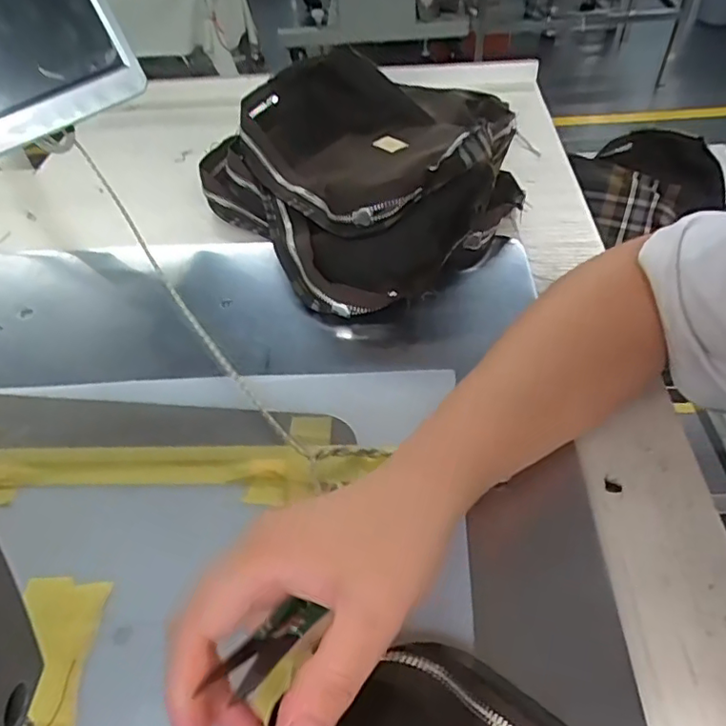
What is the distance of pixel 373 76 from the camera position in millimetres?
541

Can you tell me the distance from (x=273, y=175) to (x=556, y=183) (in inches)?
10.03

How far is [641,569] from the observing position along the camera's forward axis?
293 mm

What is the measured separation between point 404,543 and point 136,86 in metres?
0.443

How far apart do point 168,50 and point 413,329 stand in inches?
90.94

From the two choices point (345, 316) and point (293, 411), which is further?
point (345, 316)

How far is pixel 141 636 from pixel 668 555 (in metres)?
0.264

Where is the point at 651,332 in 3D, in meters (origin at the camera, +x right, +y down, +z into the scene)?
(0.153, -0.016, 0.311)

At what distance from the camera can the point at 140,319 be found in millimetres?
415

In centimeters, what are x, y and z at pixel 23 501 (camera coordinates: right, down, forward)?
(-19.2, 7.8, 33.1)

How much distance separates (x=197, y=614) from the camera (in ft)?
0.671

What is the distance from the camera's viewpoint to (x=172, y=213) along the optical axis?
544 millimetres

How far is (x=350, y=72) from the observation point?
54.5 cm

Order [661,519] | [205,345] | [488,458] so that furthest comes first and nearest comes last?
[205,345] → [661,519] → [488,458]

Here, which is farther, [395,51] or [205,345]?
[395,51]

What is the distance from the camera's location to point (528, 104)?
633 mm

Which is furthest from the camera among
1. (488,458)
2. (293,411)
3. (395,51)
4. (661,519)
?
(395,51)

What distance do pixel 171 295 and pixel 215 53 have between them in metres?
2.011

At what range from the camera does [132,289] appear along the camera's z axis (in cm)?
42.7

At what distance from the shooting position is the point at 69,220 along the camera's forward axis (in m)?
0.642

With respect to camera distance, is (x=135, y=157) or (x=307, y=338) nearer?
(x=307, y=338)

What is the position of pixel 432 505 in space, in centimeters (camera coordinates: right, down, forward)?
(2.9, 5.9, 24.2)

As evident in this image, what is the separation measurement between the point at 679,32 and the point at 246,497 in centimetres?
231.3
